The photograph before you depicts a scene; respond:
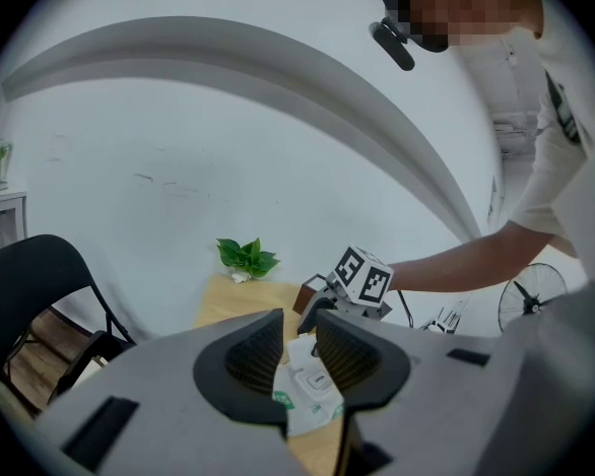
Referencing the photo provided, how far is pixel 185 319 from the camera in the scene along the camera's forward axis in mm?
528

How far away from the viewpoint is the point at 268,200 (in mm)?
514

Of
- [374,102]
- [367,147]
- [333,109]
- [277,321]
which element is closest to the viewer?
[277,321]

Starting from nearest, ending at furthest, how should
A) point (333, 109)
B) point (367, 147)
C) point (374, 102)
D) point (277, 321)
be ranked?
1. point (277, 321)
2. point (374, 102)
3. point (333, 109)
4. point (367, 147)

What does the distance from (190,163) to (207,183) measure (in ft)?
0.291

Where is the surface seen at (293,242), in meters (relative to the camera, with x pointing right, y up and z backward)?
(-0.014, -0.016, -0.579)

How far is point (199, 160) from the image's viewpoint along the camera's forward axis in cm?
41.6

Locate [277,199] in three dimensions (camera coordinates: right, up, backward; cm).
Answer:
(-6.9, 13.5, -52.2)

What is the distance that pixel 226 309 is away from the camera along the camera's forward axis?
0.370 meters

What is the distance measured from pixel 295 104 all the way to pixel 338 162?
274 mm

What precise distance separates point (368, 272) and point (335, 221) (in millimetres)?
423

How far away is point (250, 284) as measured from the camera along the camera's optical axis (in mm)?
521

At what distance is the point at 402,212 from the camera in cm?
72.1

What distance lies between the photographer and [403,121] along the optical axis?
42.9cm

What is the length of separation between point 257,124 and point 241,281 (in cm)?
53.7

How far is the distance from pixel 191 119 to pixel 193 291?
61.7 cm

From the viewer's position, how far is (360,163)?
0.577 meters

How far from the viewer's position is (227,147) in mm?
431

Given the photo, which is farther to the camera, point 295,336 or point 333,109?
point 333,109

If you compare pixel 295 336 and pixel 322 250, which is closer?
pixel 295 336

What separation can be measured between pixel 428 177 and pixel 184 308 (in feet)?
4.737

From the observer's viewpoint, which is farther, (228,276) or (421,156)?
(421,156)

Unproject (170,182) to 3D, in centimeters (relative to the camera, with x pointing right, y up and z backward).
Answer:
(-42.1, 18.1, -40.5)
